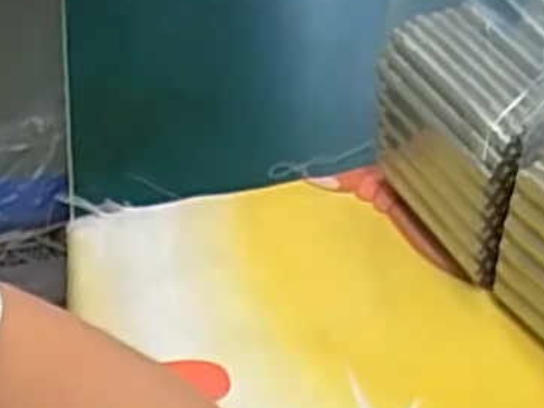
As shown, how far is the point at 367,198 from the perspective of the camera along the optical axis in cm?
48.3

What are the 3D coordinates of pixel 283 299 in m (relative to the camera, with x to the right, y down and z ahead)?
(0.006, 0.045, 0.425)

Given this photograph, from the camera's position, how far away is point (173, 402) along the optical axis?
31.4 cm

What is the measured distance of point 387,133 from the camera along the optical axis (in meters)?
0.46

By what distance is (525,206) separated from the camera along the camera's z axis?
36.8cm

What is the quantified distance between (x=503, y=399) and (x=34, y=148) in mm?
1087

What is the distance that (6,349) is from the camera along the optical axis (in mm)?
327

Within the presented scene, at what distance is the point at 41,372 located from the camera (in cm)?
32.2

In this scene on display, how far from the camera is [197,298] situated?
42.9 centimetres

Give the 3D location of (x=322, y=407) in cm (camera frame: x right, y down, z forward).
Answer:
(2.2, 8.6, 38.0)

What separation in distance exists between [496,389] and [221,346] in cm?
12.2

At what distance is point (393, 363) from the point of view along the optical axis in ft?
1.29

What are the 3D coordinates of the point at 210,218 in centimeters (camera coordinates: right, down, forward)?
(-2.9, 0.8, 46.8)

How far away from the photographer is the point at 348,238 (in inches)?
18.07
